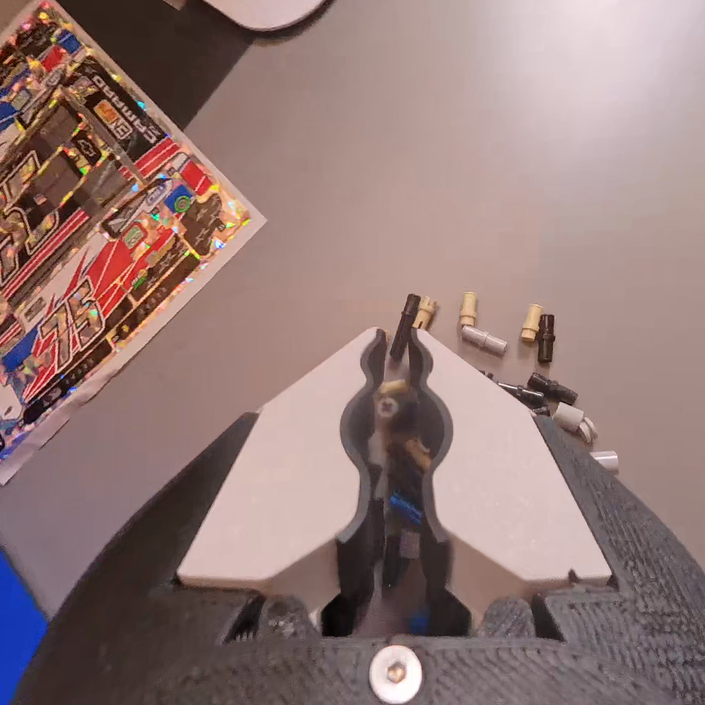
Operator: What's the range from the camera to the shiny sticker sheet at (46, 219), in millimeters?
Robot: 231
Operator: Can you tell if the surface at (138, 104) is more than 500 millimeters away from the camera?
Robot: No
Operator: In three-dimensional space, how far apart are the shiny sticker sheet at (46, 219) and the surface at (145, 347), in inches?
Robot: 3.5
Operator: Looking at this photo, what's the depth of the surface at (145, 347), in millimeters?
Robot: 199
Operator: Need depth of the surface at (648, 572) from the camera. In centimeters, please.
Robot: 5.9
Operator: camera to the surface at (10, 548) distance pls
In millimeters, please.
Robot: 200
